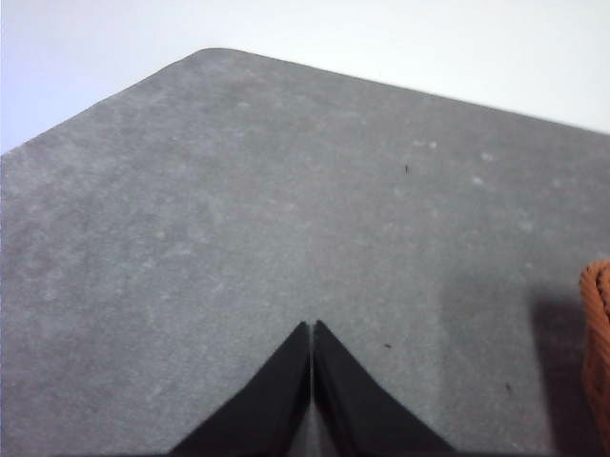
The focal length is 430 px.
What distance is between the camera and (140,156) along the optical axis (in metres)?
0.412

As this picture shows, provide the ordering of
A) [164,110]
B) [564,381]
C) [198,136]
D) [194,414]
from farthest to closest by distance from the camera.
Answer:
[164,110] → [198,136] → [564,381] → [194,414]

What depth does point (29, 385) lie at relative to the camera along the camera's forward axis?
0.218 metres

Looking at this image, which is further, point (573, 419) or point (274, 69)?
point (274, 69)

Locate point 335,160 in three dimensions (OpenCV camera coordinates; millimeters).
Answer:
(19, -74, 471)

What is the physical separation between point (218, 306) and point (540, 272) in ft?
0.872

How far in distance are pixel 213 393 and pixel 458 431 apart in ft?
0.443

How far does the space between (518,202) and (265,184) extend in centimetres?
26.5

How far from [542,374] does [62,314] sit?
0.979ft

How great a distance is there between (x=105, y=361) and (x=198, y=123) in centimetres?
31.6

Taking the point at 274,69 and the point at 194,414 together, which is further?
the point at 274,69

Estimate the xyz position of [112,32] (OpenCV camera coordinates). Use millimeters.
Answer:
(-336, -321, 715)

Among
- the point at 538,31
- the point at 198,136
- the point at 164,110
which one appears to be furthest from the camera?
the point at 538,31

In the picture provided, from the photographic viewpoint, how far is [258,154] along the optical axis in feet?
1.489

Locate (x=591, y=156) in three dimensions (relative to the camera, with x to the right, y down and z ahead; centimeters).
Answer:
(37.6, -9.8, 59.7)

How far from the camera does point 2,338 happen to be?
0.776 feet

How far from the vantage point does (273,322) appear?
0.277 m

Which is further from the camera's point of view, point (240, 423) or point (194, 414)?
point (194, 414)

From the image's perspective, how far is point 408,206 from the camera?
16.45 inches

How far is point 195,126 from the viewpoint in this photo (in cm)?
48.2

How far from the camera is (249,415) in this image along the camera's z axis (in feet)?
0.257

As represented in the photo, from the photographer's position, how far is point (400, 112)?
622 millimetres

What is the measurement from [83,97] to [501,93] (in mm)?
710
